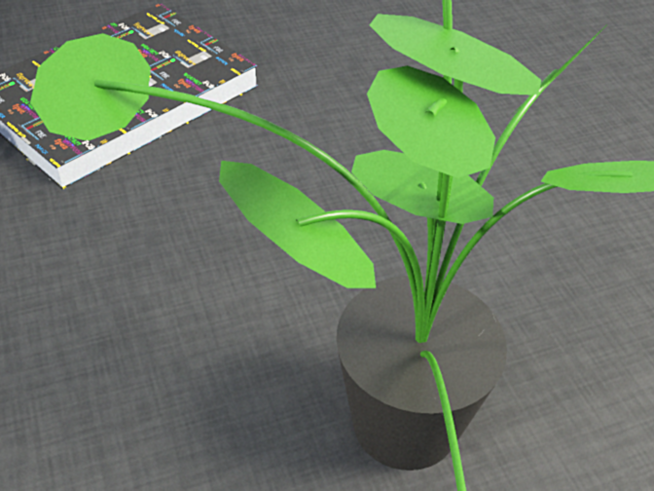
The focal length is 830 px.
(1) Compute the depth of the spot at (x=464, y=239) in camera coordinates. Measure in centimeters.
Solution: ~70.6 centimeters
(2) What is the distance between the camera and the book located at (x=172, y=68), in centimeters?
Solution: ~81.8 centimeters
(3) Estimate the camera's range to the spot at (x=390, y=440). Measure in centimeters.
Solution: ~52.0 centimeters
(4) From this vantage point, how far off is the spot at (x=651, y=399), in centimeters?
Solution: ~60.0 centimeters
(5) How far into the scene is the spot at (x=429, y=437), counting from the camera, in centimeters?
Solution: ~50.8 centimeters
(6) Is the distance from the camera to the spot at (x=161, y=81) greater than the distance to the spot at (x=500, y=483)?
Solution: yes
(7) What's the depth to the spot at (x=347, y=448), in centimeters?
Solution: ~56.5 centimeters
